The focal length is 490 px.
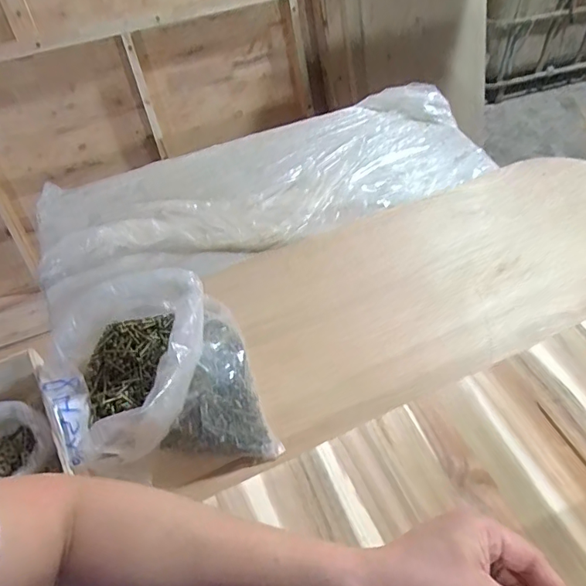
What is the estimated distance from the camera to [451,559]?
28.7 cm

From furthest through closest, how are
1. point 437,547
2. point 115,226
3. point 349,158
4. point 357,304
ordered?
point 349,158, point 115,226, point 357,304, point 437,547

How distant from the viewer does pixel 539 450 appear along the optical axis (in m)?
0.511

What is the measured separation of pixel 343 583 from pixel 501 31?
223.9 cm

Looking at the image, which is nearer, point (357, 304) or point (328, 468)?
point (328, 468)

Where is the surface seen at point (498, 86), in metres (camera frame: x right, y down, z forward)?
(0.903, -0.909, 2.169)

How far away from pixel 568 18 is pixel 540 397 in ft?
6.973

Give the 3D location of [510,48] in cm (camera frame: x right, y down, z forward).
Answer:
(90.1, -101.3, 204.2)

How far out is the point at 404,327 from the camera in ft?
2.089

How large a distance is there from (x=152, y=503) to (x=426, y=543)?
0.173 m

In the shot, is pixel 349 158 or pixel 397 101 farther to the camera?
pixel 397 101

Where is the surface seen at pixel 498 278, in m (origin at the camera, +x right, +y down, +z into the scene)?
(0.280, -0.020, 0.673)

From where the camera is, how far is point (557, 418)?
20.74 inches

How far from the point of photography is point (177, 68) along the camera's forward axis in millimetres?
1298

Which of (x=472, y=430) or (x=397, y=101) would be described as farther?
(x=397, y=101)

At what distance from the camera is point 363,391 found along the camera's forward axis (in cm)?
58.1

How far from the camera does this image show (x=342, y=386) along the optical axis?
588 mm

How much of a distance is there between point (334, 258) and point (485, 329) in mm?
231

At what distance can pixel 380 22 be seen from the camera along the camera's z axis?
1337 mm

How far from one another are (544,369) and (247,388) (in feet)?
1.098

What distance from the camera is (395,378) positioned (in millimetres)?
585

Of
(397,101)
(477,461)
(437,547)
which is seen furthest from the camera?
(397,101)

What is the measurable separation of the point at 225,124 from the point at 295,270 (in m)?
0.829
